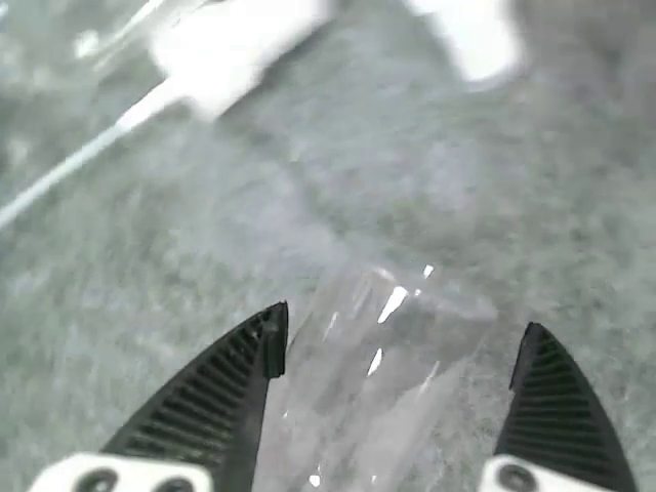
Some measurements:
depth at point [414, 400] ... 5.8 inches
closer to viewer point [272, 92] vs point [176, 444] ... Point [176, 444]
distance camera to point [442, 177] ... 5.5 inches
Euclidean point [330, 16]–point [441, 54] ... 1.3 inches
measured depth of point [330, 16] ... 5.2 inches
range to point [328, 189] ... 5.5 inches
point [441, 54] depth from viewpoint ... 5.3 inches
